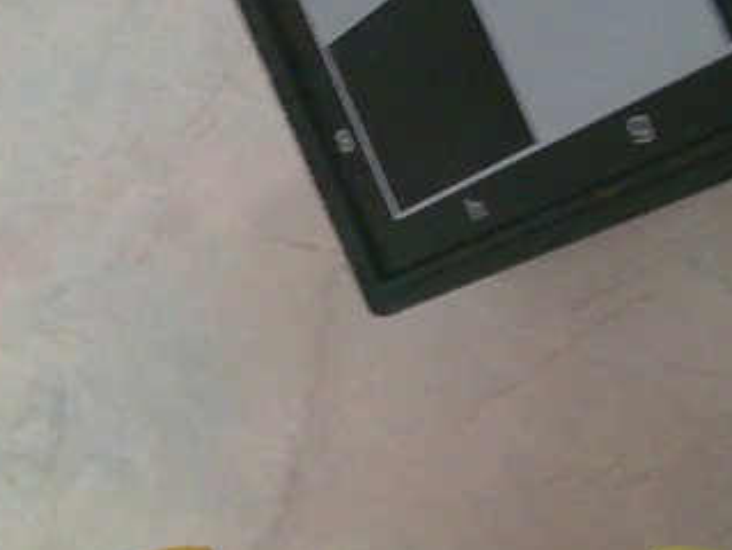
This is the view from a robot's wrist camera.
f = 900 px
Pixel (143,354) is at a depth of 36 cm.
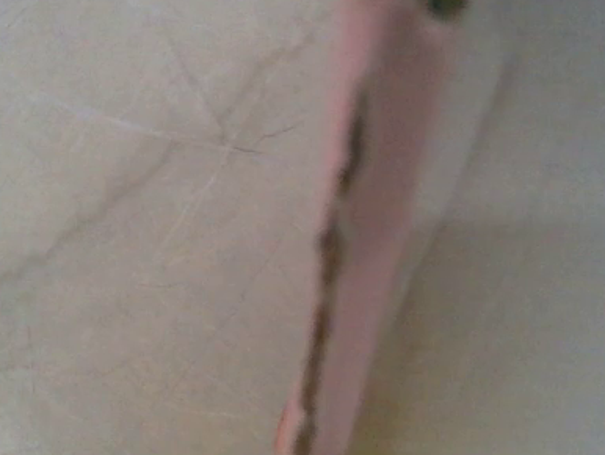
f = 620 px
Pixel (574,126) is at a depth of 13 cm.
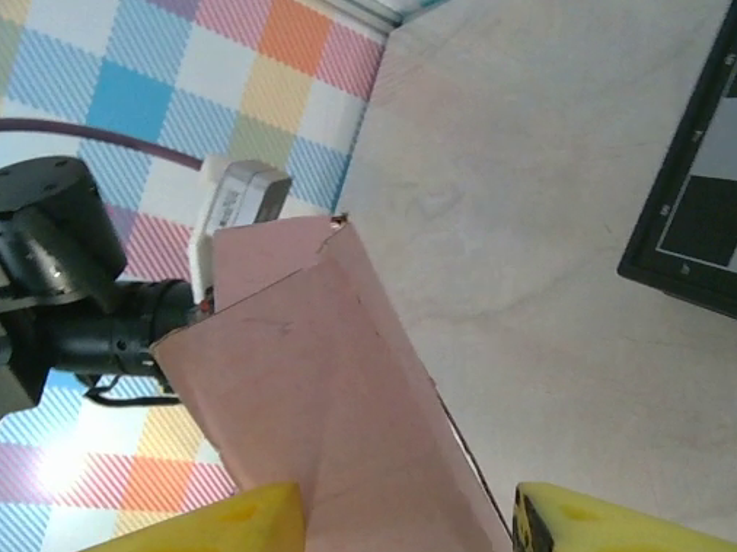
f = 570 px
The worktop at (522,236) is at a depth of 45 cm.
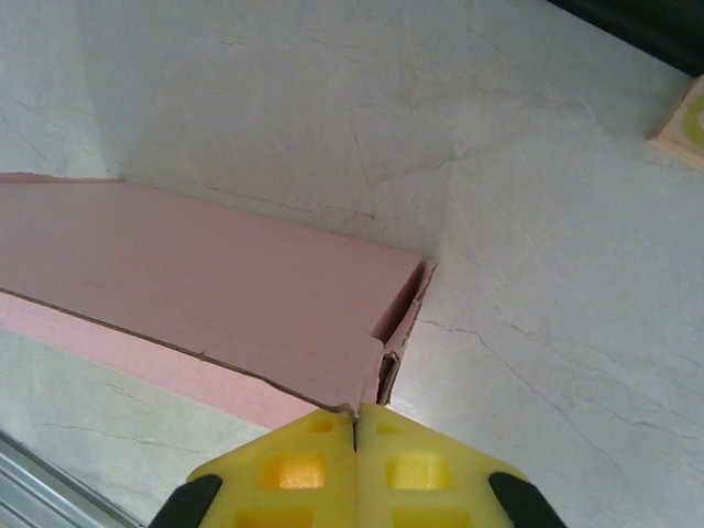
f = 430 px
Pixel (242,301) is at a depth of 13 cm.
